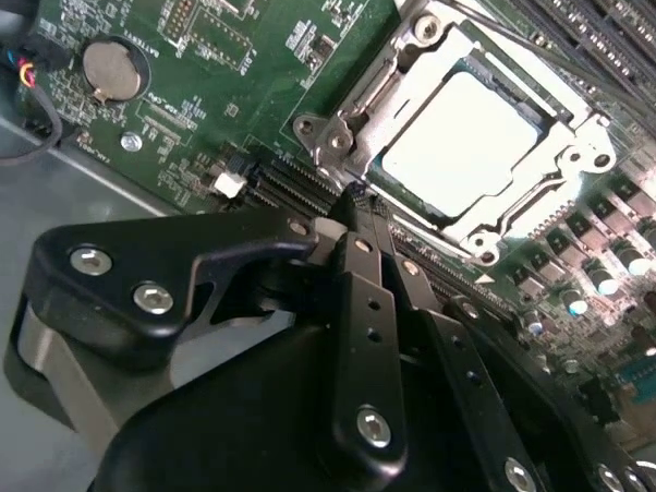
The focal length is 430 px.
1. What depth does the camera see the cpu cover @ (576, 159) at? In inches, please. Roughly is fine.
6 in.
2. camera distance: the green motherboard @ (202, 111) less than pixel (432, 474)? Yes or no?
no
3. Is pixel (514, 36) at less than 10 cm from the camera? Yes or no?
no
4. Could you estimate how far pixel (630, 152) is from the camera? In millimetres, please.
Pixel (630, 152) sits about 154 mm away.
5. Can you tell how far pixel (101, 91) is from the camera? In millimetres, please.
Around 152 mm.
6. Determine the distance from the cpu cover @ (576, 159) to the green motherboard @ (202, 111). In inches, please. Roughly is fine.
I get 5 in.
